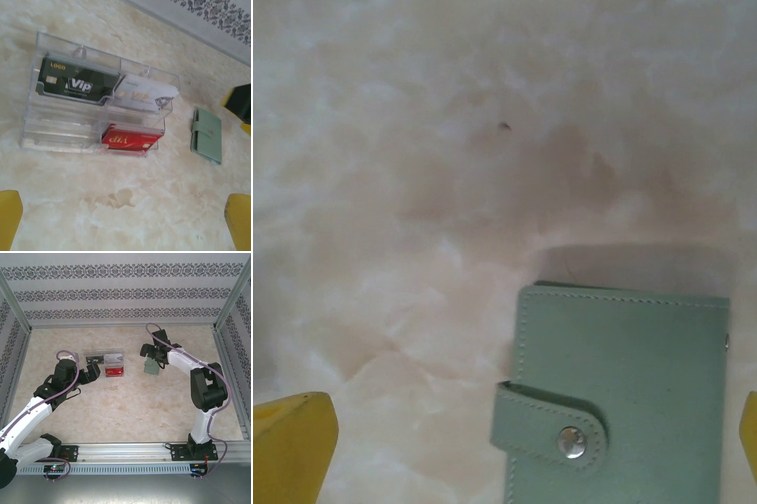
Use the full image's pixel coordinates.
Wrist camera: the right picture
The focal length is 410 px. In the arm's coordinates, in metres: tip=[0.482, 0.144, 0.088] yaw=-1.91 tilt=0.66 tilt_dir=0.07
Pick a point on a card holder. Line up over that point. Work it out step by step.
Card holder: at (642, 348)
Spot straight below the gripper: (585, 377)
Error right in the image ≈ 0.020 m
Error up in the image ≈ 0.010 m
Image right, in the arm's axes = (cos(yaw), sin(yaw)) = (cos(-1.91), sin(-1.91)) = (-0.333, -0.943)
Image up, in the arm's axes = (-sin(yaw), cos(yaw)) = (0.943, -0.333)
Move = error right · image right + error up · image up = 0.020 · (-0.333, -0.943) + 0.010 · (0.943, -0.333) = (0.003, -0.022) m
New position = tip + move = (0.482, 0.144) + (0.003, -0.022) = (0.485, 0.122) m
Length of the move = √(0.003² + (-0.022)²) = 0.022 m
Already lined up (within 0.02 m)? 0.022 ≥ 0.02, so no
